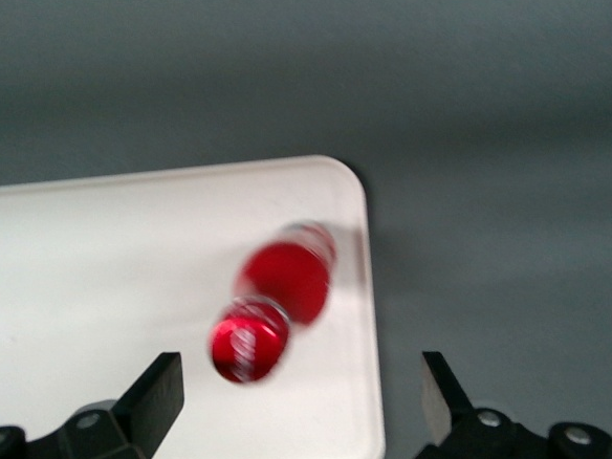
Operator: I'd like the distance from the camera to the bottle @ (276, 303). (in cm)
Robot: around 18.9 centimeters
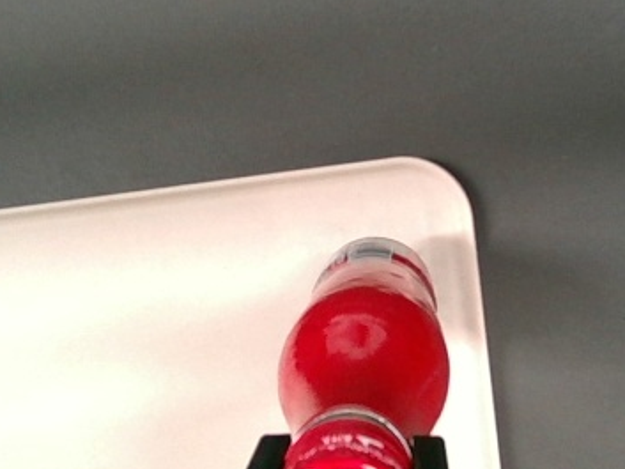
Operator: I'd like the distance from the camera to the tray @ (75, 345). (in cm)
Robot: around 39.3 centimeters
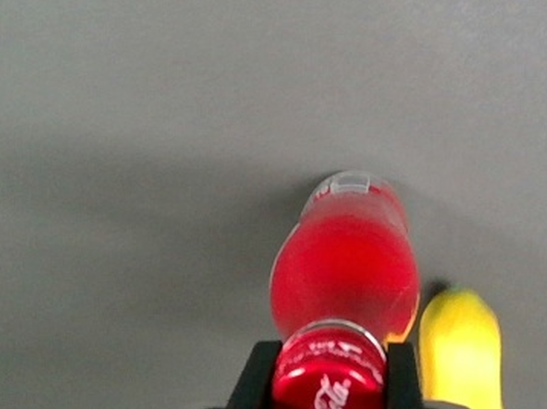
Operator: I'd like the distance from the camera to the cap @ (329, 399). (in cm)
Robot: around 12.5 centimeters
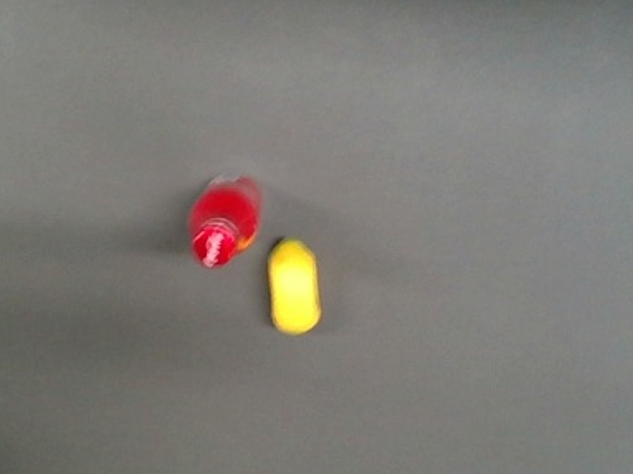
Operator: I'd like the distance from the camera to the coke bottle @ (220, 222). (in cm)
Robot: around 41.3 centimeters
